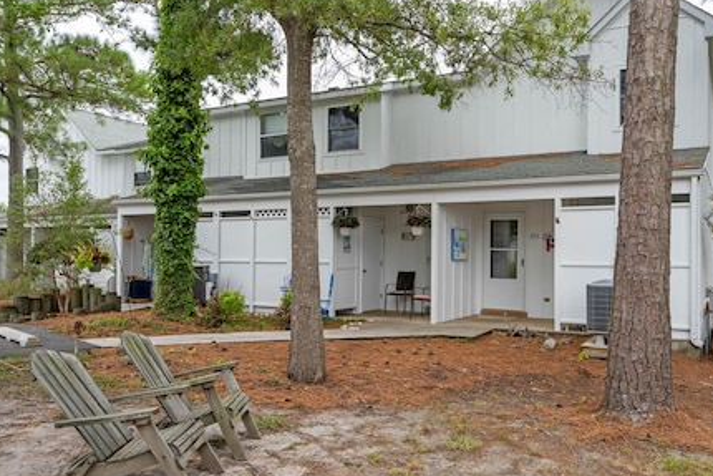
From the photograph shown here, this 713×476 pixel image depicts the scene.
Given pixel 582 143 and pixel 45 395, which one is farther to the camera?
pixel 582 143

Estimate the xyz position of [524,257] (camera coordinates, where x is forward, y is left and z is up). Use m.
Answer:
(11.71, -3.50, -0.41)

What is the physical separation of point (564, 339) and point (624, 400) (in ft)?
14.8

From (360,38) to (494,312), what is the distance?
6761 mm

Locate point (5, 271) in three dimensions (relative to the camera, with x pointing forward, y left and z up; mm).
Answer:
(18770, 10495, -1022)

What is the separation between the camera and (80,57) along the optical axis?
1560 cm

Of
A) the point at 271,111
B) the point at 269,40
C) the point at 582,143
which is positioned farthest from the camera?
the point at 271,111

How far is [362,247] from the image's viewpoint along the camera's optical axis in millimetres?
12715

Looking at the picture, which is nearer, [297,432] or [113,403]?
[113,403]

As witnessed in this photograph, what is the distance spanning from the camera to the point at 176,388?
3.84 meters

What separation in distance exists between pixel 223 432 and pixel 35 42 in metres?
14.6

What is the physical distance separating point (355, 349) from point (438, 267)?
2827 millimetres

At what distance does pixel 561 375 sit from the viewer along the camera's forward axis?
22.8ft

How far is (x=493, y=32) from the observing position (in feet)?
23.3

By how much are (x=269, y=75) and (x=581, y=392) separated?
6.64 metres

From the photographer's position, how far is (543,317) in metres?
11.4

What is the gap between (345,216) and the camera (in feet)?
39.4

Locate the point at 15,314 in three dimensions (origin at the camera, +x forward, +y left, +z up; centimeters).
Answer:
(1215, 662, -151)

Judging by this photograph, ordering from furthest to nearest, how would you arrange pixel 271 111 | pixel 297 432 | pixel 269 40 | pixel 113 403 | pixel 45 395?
pixel 271 111, pixel 269 40, pixel 45 395, pixel 297 432, pixel 113 403

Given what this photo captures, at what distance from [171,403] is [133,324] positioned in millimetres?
6891

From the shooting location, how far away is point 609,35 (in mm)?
10272

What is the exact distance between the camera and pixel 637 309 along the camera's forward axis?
15.6 ft

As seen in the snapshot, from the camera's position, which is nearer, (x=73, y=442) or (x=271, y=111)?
(x=73, y=442)
